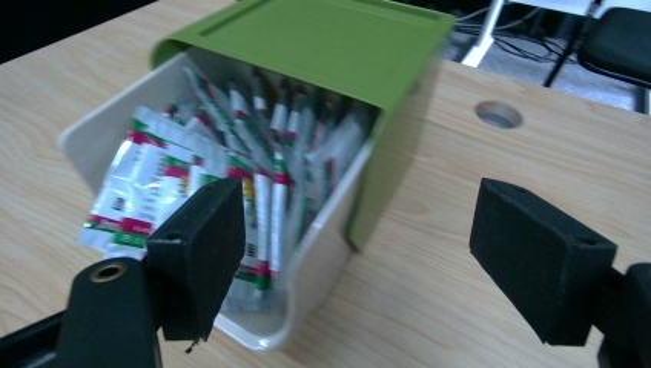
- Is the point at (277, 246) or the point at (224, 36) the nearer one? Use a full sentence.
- Comparing the point at (277, 246) and the point at (224, 36), the smaller distance from the camera belongs to the point at (277, 246).
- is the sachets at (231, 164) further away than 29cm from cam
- no
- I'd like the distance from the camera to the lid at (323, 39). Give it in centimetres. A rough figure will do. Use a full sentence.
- The distance between the lens and the lid at (323, 39) is 20cm.
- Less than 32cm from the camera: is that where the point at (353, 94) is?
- yes
